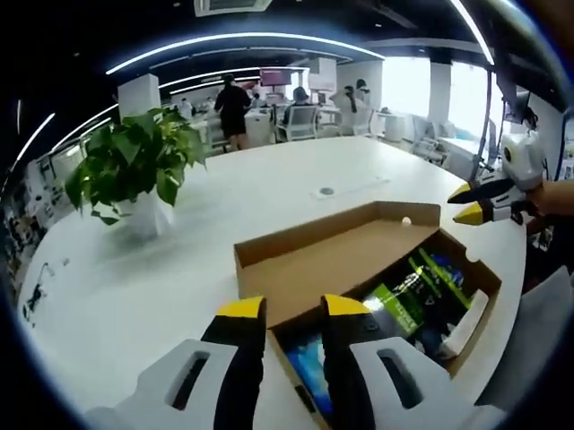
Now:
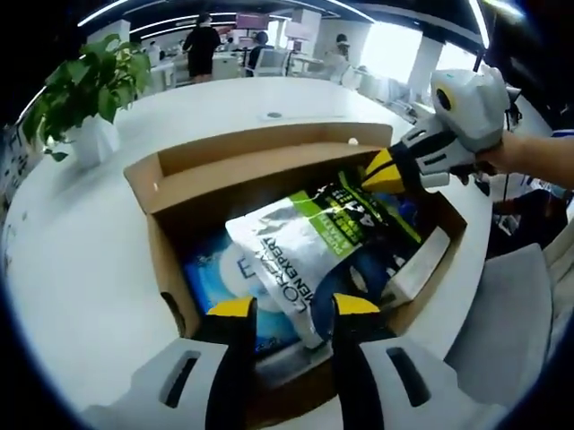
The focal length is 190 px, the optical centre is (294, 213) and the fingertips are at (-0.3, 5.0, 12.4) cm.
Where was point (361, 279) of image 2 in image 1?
[421, 345]
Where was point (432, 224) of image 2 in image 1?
[475, 286]
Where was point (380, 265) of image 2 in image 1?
[436, 333]
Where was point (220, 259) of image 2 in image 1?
[316, 347]
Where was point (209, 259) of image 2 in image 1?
[306, 347]
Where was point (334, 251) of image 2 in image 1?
[405, 331]
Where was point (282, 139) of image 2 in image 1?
[342, 225]
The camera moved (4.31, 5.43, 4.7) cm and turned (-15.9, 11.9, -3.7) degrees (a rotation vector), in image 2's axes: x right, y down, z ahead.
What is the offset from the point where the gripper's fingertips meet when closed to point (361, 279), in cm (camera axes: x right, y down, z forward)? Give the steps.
Match in image 1: (421, 345)
Lens distortion: too large to triangulate
Depth by eye ~ 14.4 cm
Right of the camera ~ 5.6 cm
Down from the camera ~ 5.5 cm
From the fingertips = (right, down, depth) - fingertips = (5.6, 5.5, 14.4) - (-0.3, 5.0, 12.4) = (5.9, 0.5, 2.0) cm
Between the fingers? no
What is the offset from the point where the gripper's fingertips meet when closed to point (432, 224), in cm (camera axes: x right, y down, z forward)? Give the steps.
Match in image 1: (475, 286)
Lens distortion: too large to triangulate
Depth by eye ~ 20.0 cm
Right of the camera ~ 18.2 cm
Down from the camera ~ 1.5 cm
From the fingertips = (right, down, depth) - fingertips = (18.2, 1.5, 20.0) - (-0.3, 5.0, 12.4) = (18.5, -3.5, 7.6) cm
Between the fingers? no
